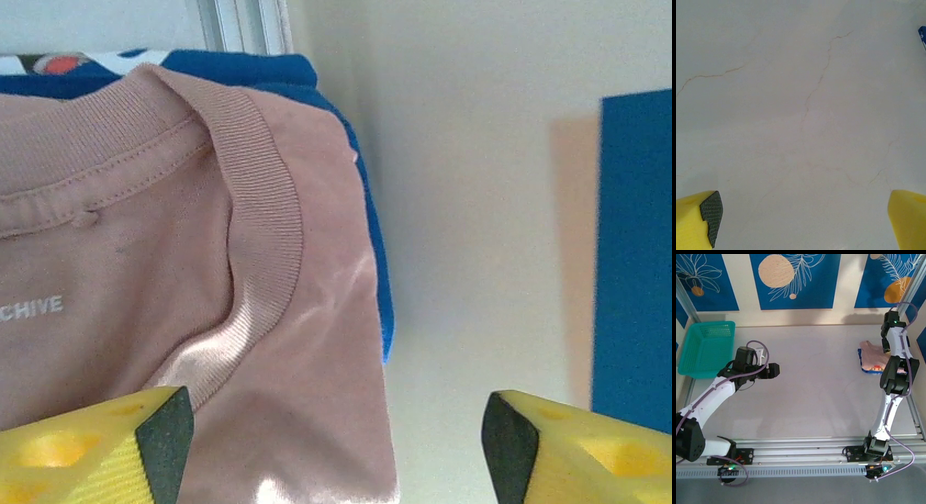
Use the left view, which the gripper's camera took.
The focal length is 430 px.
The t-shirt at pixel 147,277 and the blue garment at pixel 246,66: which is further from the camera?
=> the blue garment
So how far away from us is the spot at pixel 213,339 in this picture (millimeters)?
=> The spot at pixel 213,339 sits about 132 millimeters away.
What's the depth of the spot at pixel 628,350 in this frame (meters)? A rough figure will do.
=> It's about 0.15 meters away.
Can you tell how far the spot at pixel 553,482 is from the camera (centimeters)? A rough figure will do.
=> Its depth is about 7 centimeters.
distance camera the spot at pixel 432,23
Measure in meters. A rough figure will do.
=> It's 0.17 meters away.
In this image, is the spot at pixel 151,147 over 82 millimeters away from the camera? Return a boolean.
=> True
